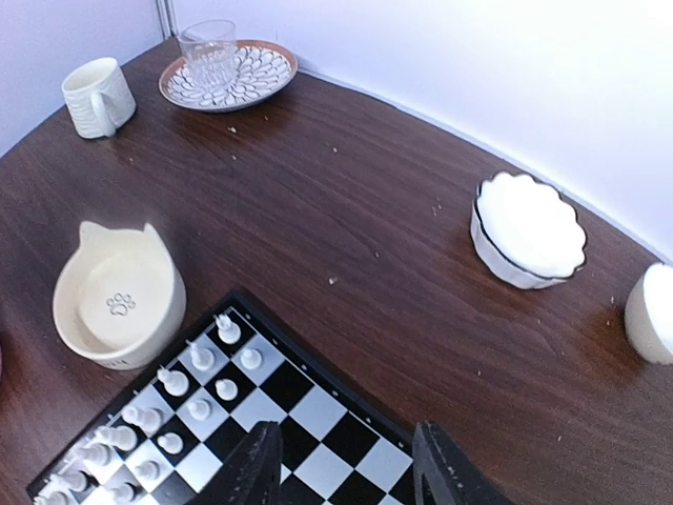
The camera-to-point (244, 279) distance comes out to 32.3 centimetres.
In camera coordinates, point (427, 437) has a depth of 8.6 centimetres.
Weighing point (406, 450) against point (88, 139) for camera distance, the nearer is point (406, 450).
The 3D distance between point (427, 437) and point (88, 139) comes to 56.2 centimetres.
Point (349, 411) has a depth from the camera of 25.1 centimetres.
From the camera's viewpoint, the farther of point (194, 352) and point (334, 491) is point (194, 352).
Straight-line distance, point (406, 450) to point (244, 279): 20.5 centimetres.
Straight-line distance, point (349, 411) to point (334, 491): 6.3 centimetres.
